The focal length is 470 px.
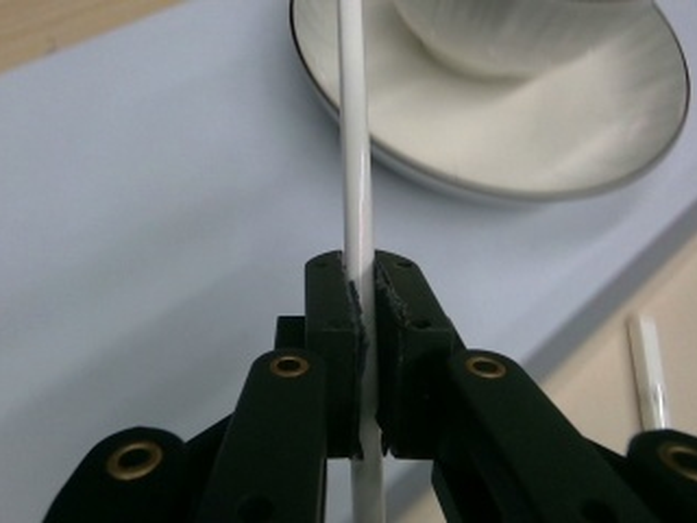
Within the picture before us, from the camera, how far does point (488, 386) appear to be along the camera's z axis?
0.066 meters

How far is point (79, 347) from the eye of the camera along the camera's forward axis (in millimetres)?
164

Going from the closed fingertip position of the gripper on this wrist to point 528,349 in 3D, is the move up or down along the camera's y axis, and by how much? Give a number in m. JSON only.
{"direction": "down", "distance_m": 0.027}

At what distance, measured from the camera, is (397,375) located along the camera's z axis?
3.00 inches

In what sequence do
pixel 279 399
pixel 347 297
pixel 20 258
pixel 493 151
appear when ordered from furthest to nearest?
1. pixel 493 151
2. pixel 20 258
3. pixel 347 297
4. pixel 279 399

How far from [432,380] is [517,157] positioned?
6.74 inches

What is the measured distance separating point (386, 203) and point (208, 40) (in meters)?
0.123

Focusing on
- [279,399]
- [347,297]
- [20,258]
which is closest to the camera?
[279,399]

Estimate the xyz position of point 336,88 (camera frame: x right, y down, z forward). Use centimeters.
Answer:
(-0.5, -7.4, 20.2)

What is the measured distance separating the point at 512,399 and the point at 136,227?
0.544 ft

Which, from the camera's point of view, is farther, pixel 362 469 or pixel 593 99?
pixel 593 99

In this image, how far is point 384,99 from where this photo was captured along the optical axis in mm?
219

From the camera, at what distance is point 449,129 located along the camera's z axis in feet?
0.729

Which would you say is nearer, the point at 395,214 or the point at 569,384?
the point at 569,384

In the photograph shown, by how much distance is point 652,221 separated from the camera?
22.5 cm

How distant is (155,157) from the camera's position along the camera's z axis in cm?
20.0

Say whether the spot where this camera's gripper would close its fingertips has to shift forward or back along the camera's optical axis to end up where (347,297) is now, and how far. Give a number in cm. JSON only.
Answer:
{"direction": "back", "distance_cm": 2.8}

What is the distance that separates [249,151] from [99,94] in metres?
0.076

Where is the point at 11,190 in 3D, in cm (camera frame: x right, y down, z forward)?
(-13.8, -2.9, 18.4)

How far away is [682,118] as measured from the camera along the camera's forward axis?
0.687 ft

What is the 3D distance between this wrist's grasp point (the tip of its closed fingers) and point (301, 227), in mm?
88

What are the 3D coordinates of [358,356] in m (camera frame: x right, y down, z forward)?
(0.001, 0.015, 0.078)

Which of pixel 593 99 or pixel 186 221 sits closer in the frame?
pixel 186 221

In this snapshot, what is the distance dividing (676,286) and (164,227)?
21.5 centimetres

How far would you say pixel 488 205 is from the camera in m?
0.215

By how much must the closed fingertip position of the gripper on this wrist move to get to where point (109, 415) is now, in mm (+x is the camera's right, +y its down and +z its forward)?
(-84, 45, 43)

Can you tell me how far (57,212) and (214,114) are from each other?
8.0 centimetres
